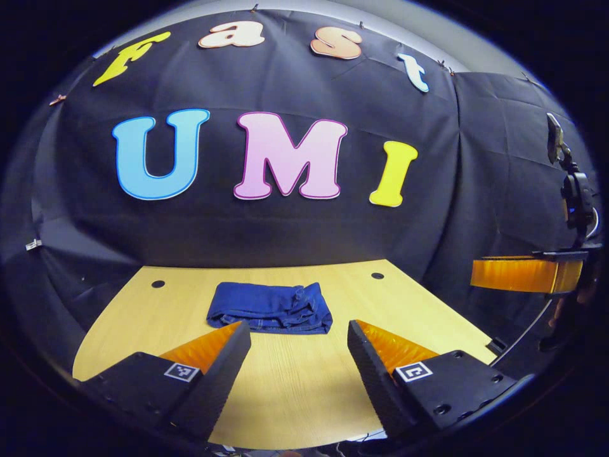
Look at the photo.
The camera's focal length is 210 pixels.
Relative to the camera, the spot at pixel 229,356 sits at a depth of 88 millimetres.
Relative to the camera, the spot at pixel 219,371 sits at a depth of 71 millimetres.
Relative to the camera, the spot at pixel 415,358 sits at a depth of 75 millimetres.
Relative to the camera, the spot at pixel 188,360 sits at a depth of 73 millimetres.
